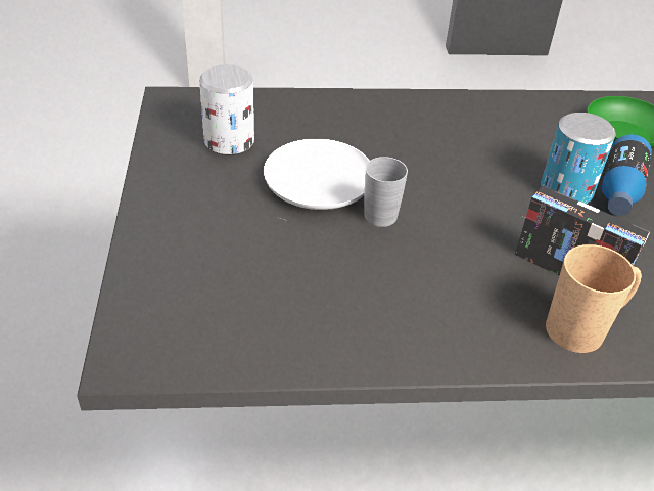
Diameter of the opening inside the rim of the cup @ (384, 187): 5.1 cm
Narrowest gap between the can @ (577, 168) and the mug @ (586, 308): 19.3 cm
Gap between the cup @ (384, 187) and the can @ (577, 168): 21.3 cm
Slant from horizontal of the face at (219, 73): 0°
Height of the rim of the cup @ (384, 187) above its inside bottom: 7.0 cm
